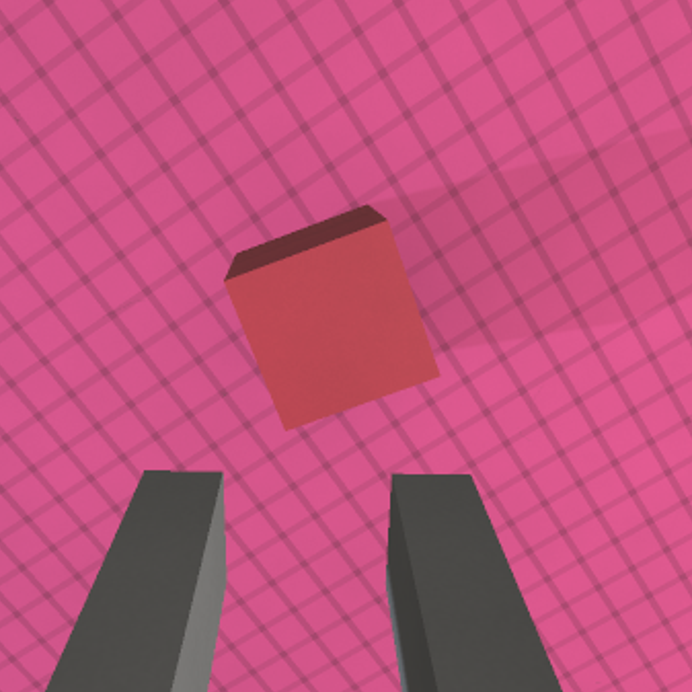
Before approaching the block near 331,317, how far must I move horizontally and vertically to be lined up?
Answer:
right by 5 millimeters / up by 18 millimeters
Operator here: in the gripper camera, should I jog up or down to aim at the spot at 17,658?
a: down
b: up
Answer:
a
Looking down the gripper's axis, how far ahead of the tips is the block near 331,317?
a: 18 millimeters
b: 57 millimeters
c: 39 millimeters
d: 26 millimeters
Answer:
b
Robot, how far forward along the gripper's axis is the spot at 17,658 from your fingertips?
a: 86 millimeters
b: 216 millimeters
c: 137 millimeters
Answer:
a
